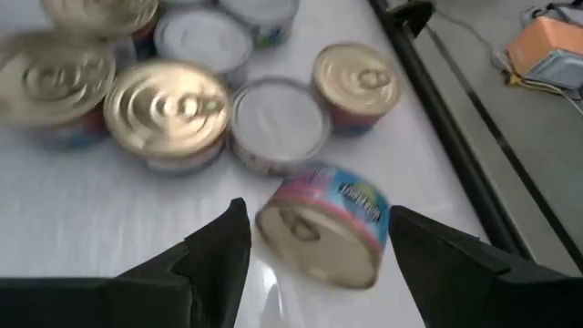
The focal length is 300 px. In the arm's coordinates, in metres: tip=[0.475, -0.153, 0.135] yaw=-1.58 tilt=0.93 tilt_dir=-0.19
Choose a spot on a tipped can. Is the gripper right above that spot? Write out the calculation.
Tipped can: pixel (325, 221)
Spot straight below the gripper: (268, 278)
Gap right in the picture ≈ 0.019 m
Gap up in the picture ≈ 0.017 m
Picture right, in the arm's axes = (cos(yaw), sin(yaw)) = (cos(-1.58), sin(-1.58)) = (-0.009, -1.000)
Picture up, in the arm's axes = (-sin(yaw), cos(yaw)) = (1.000, -0.009)
Move = gap right × picture right + gap up × picture up = 0.019 × (-0.009, -1.000) + 0.017 × (1.000, -0.009) = (0.017, -0.019) m
Goal = tip + move = (0.475, -0.153) + (0.017, -0.019) = (0.492, -0.172) m
Distance to move = √(0.017² + (-0.019)²) = 0.025 m
Lined up (within 0.02 m)? 0.025 ≥ 0.02, so no
